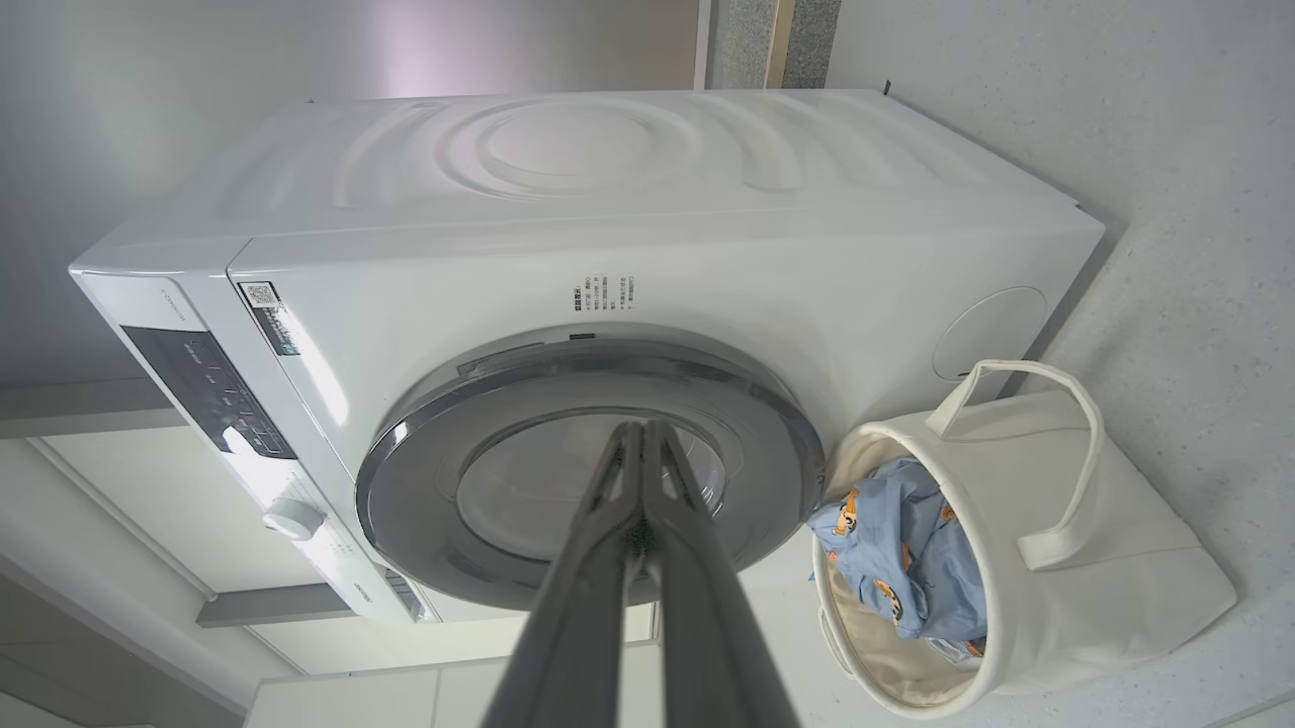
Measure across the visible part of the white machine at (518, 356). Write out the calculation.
Actual span ≈ 81.5 cm
Endpoints: (148, 370), (1033, 338)
Span in the image = √((1033 − 148)² + (370 − 338)²) = 886 px
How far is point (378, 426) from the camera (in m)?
0.459
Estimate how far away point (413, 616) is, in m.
0.697
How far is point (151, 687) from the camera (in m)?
1.928
